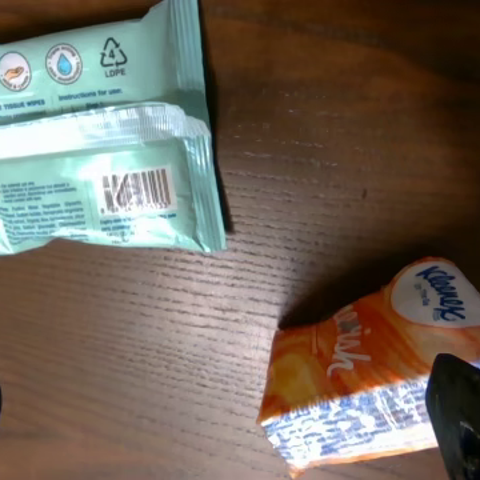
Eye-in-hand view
Query: Is the barcode at (x=134, y=192)'s pixel column index in the image lower than the orange pocket tissue pack at (x=344, y=415)'s?
Result: Yes
Query: Suppose the picture is drawn on a screen starting at its bottom row. Which shows up first, the orange pocket tissue pack at (x=344, y=415) or the barcode at (x=134, y=192)?
Result: The orange pocket tissue pack
Query: Would a gripper nudging the orange pocket tissue pack at (x=344, y=415) straight to the image's vertical midline push it left or right?
Result: Left
Query: Would the barcode at (x=134, y=192) be right of centre in a horizontally flipped copy of this image?
Result: Yes
